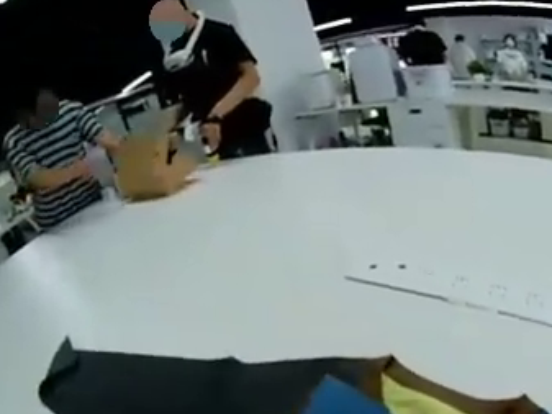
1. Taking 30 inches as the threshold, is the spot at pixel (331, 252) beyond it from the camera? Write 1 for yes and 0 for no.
0
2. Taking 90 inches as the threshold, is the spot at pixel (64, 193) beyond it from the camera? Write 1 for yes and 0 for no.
0
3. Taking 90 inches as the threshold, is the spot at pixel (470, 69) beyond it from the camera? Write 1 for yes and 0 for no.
1
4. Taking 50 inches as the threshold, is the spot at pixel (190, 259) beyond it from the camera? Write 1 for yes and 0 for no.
0
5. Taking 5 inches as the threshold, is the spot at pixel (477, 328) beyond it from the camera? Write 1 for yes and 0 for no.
1
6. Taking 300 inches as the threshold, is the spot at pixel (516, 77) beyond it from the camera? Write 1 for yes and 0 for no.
0
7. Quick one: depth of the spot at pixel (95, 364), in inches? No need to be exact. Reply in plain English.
From the look of it, the spot at pixel (95, 364) is 14 inches from the camera.
